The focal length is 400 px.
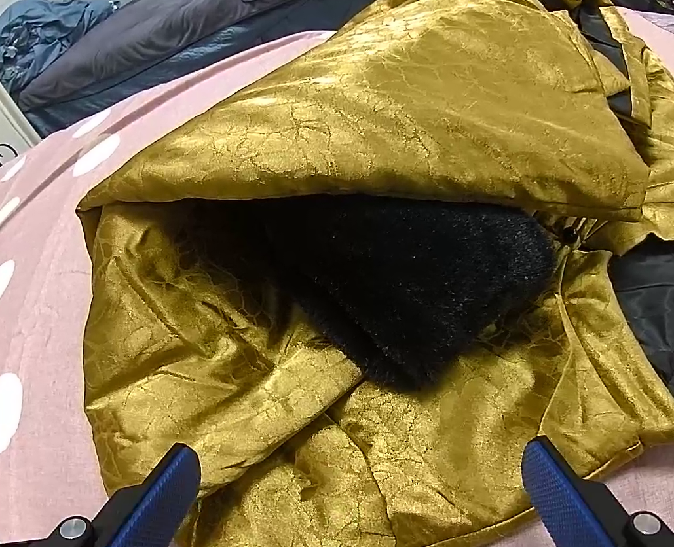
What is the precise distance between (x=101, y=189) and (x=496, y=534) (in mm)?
247

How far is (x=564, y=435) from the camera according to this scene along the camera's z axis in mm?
141

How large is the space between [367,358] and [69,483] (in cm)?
21.4

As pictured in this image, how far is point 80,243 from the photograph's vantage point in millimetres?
329

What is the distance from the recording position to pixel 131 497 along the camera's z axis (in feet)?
0.248

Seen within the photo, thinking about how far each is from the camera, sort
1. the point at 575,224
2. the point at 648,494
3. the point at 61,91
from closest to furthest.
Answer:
the point at 648,494
the point at 575,224
the point at 61,91

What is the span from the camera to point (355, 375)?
0.179 m

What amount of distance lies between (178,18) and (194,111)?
70.6 cm

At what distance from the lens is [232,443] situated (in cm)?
16.5

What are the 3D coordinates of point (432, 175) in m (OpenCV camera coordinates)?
(0.038, -0.041, 0.157)

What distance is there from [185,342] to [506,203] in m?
0.158

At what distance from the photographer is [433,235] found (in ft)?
0.533

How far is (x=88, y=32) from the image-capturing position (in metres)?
1.244

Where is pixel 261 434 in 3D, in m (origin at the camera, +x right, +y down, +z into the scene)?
(-0.034, 0.070, 0.167)

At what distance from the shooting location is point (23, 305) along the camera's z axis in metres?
0.303

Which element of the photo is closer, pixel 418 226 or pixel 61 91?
pixel 418 226

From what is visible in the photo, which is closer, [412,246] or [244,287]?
[412,246]
